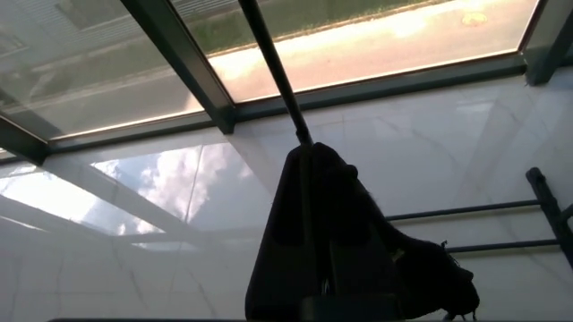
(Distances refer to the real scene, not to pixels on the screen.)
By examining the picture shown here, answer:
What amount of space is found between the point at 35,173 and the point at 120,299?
1262 mm

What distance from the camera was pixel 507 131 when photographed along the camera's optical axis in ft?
3.992

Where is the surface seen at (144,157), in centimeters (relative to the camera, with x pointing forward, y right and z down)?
(174.2, -82.3, -2.9)

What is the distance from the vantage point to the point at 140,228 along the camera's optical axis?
149.8cm

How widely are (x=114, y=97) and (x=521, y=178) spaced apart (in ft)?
6.447

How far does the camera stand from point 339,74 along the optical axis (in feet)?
4.842

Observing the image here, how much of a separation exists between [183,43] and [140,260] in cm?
103.3

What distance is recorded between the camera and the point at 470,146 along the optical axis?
123.1 centimetres

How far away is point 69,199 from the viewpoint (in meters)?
1.745

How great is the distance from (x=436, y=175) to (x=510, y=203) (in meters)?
0.265

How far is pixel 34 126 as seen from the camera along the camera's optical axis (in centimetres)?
183.2

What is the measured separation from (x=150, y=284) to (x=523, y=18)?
1.988 meters

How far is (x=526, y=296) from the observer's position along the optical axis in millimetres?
935

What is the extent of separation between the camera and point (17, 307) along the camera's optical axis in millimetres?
1458

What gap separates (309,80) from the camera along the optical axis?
4.967 ft

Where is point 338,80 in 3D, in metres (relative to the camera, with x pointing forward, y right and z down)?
(1.506, 0.290, -0.427)

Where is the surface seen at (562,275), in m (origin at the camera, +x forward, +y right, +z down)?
(0.938, 0.905, 0.366)

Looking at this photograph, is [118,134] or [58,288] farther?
[118,134]

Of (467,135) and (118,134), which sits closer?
(467,135)

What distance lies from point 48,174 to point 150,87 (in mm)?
1046

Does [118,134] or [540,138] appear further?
[118,134]
